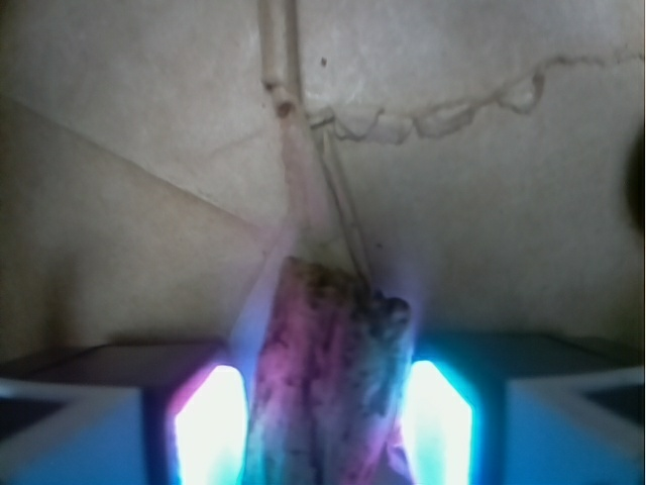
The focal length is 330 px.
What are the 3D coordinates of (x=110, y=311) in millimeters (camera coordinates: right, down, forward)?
(-37, 12, 61)

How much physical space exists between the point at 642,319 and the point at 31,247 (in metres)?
0.110

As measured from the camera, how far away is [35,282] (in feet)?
0.208

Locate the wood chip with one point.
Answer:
(327,374)

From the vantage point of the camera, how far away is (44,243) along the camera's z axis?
0.062m

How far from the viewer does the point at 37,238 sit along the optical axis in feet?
0.203

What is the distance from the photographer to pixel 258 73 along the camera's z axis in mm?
51

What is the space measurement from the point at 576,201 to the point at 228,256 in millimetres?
54

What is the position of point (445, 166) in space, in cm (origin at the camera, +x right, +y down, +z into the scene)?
(2.0, -1.2, 4.9)

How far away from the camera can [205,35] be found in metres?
0.051

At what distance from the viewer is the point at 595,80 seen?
4.3cm

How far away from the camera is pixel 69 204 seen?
0.060 meters

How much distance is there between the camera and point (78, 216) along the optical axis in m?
0.060

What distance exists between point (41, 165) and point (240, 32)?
0.045 meters

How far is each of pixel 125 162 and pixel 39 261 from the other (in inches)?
1.12
